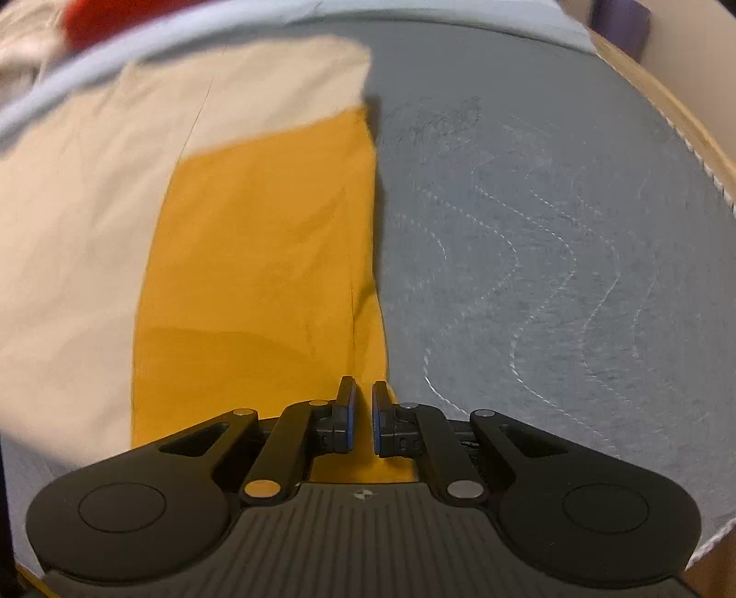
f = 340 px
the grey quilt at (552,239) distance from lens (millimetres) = 239
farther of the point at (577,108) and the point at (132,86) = point at (577,108)
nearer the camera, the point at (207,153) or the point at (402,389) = point at (402,389)
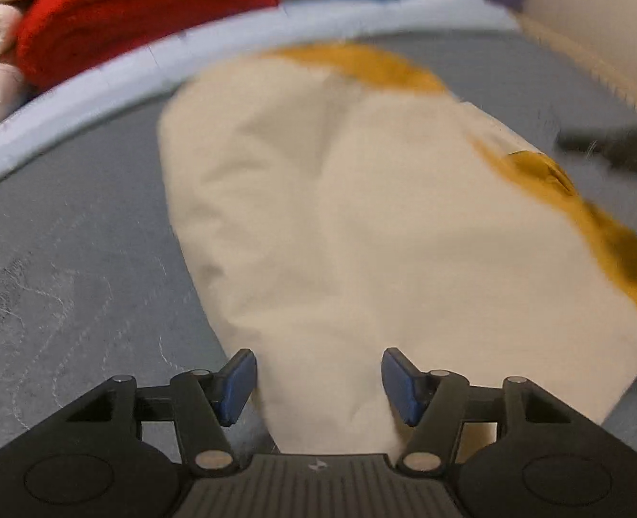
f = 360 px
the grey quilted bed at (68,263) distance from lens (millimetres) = 263
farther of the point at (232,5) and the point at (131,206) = point at (232,5)
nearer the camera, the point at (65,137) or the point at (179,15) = point at (65,137)
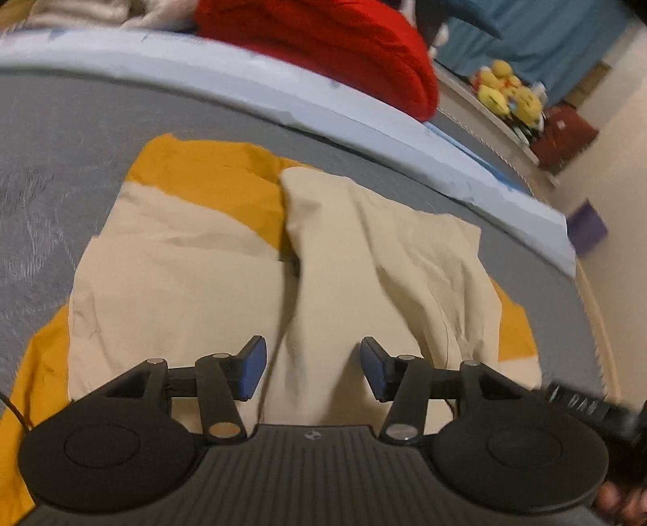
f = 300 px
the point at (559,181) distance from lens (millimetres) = 1063
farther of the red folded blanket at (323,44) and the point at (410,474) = red folded blanket at (323,44)
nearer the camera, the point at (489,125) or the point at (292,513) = point at (292,513)
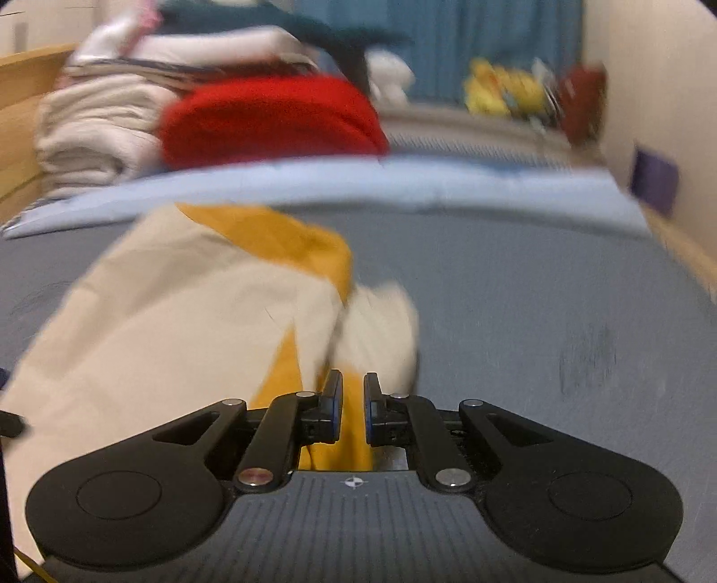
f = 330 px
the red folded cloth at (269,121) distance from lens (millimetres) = 683
